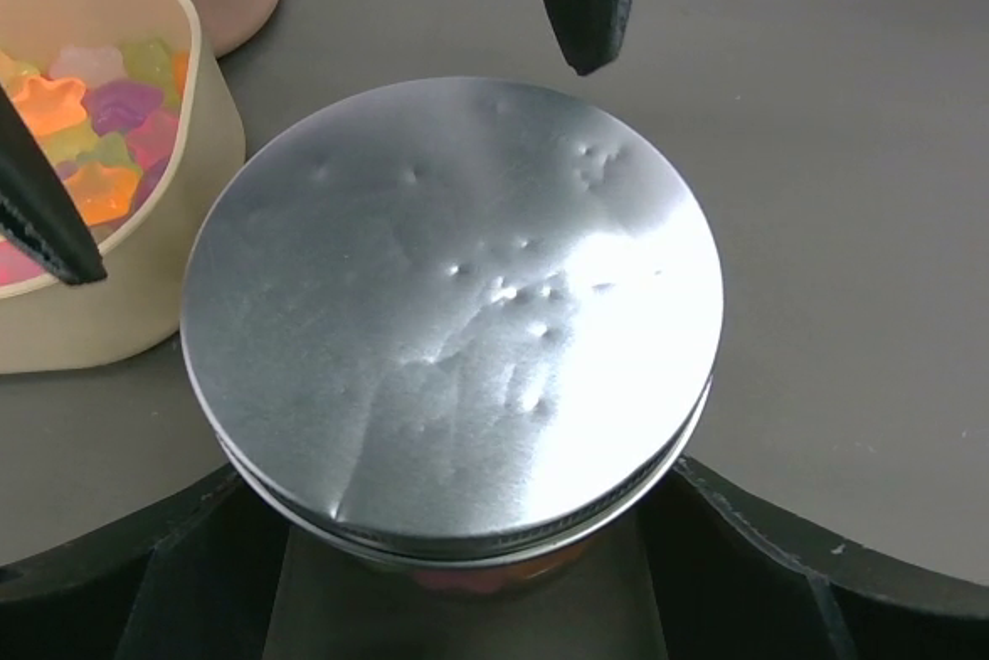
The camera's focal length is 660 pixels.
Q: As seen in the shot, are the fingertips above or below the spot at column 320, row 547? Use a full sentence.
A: In the shot, the fingertips are above the spot at column 320, row 547.
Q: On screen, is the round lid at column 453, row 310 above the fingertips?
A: Yes.
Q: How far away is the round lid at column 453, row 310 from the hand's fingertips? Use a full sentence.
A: The gap from the gripper tips to the round lid at column 453, row 310 is around 0.063 meters.
